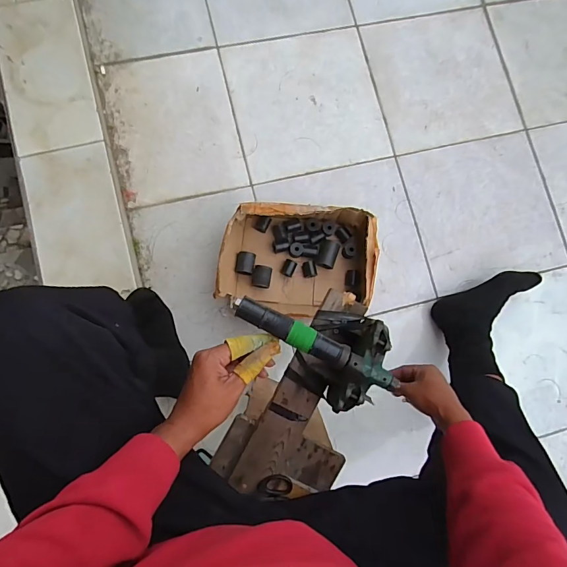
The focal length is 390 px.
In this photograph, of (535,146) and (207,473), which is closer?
(207,473)

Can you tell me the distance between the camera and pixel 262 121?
1051mm

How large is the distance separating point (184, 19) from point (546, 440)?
4.805 feet

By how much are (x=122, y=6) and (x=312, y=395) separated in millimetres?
1142

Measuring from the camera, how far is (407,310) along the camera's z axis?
1.039 m

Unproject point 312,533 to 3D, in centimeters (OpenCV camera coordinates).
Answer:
(3.5, 30.2, 47.5)

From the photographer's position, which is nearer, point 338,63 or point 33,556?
point 33,556

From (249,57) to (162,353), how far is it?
81.6 cm

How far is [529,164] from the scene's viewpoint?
1108 mm

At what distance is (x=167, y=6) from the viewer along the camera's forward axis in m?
1.075

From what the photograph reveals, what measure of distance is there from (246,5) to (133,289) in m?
0.846

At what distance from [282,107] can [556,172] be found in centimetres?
79.3

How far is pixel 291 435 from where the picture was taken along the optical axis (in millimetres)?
612

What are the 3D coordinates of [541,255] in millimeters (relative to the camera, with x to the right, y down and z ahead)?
(701, -76, 1066)

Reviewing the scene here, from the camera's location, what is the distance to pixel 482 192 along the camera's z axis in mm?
1100

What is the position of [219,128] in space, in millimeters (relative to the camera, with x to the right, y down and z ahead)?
(-168, -410, 1037)

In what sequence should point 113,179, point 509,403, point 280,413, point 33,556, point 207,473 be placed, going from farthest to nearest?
point 113,179 > point 509,403 > point 280,413 > point 207,473 > point 33,556

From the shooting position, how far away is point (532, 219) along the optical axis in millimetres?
1084

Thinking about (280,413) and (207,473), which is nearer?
(207,473)

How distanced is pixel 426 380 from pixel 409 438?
0.371 meters

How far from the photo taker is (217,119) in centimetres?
104.1

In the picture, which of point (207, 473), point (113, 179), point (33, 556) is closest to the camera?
point (33, 556)

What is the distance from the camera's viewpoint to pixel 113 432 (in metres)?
0.504
